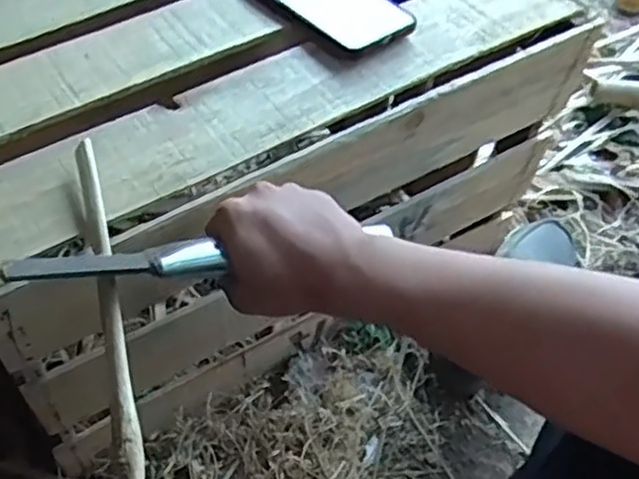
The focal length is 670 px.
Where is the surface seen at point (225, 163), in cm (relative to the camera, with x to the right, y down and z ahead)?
(-7.4, -5.6, 52.0)

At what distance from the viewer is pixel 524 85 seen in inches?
25.72

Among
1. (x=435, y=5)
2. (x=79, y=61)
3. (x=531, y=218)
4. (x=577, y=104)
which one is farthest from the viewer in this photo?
(x=577, y=104)

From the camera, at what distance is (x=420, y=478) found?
0.720 metres

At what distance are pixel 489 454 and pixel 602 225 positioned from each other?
1.298 feet

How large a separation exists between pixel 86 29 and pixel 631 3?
1.096 m

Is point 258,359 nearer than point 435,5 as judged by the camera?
No

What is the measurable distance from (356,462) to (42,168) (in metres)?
0.443

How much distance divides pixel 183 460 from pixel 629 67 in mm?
971

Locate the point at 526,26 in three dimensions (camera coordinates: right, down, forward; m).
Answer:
(0.175, -0.181, 0.649)

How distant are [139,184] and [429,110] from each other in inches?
10.01

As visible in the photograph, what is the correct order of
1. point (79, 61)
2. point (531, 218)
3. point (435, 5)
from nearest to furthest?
point (79, 61) < point (435, 5) < point (531, 218)

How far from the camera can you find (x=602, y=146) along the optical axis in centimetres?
109.0

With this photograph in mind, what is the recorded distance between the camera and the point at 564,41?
25.50 inches

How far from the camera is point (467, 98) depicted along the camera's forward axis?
2.008 ft

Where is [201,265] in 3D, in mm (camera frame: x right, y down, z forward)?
(-77, 18, 429)

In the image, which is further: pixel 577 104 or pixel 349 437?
pixel 577 104

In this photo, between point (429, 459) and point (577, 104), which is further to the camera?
point (577, 104)

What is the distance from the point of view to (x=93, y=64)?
57.9 centimetres

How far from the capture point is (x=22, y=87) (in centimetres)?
55.6

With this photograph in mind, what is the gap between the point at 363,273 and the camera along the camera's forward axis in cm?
40.1

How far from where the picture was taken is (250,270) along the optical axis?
435mm

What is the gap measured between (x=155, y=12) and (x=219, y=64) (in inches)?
3.66
